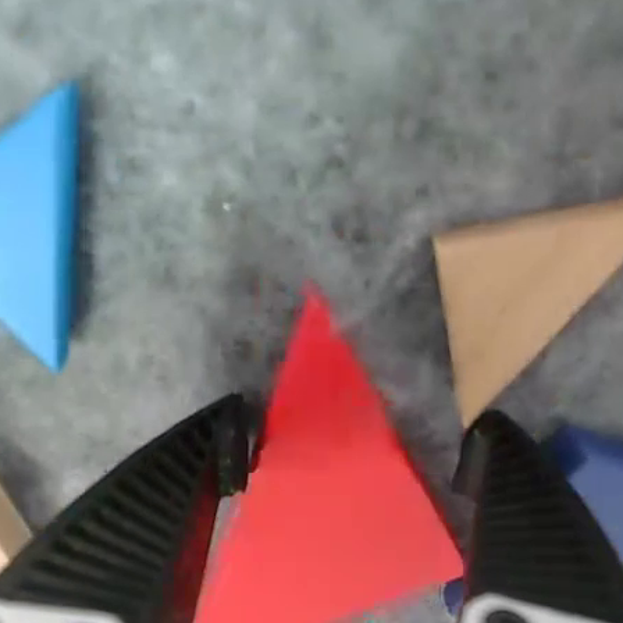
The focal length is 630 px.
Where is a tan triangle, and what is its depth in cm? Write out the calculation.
Position in the image: (520, 284)
Edge pixels: (478, 223), (574, 316)
Size in the image = √((574 - 478)² + (316 - 223)²) = 134 px
Actual size ≈ 2.1 cm
Depth = focal length · actual size / size in the image = 630 · 2.1 / 134 = 9.9 cm
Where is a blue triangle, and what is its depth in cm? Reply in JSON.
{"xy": [9, 227], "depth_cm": 9.6}
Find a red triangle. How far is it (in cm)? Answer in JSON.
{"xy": [327, 518], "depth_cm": 12.4}
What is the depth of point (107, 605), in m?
0.077
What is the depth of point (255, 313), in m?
0.110
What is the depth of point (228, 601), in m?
0.136
